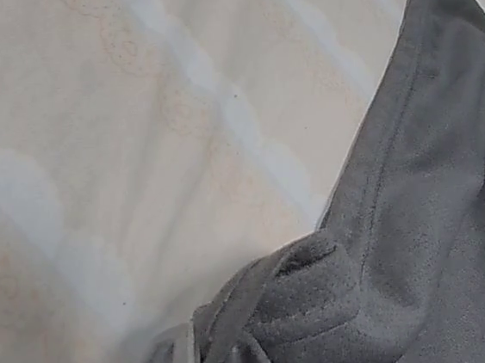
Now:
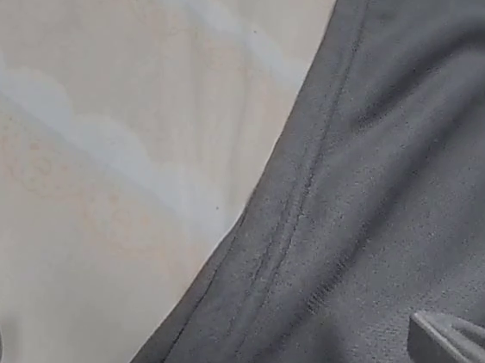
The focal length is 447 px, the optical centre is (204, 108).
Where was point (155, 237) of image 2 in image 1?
[40, 318]
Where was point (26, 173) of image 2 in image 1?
out of view
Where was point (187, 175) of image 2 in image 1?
[101, 253]
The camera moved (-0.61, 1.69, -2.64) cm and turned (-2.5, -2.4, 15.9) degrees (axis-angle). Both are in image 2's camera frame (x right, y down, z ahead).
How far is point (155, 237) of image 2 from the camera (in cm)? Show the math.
Match in image 1: (40, 318)
Lens distortion: too large to triangulate
Estimated depth ≈ 12.9 cm
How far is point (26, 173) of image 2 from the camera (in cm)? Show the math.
Match in image 1: out of view, so can't triangulate
Estimated depth ≈ 12.6 cm
